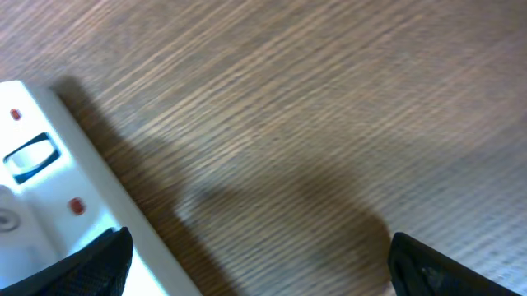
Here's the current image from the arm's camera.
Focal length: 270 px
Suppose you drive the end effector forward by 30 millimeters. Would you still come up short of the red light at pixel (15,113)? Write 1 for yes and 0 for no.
1
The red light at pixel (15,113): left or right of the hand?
The red light at pixel (15,113)? left.
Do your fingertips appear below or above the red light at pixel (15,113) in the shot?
The fingertips appear below the red light at pixel (15,113) in the shot.
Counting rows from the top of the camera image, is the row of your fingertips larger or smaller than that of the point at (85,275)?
The row number is smaller for the fingertips.
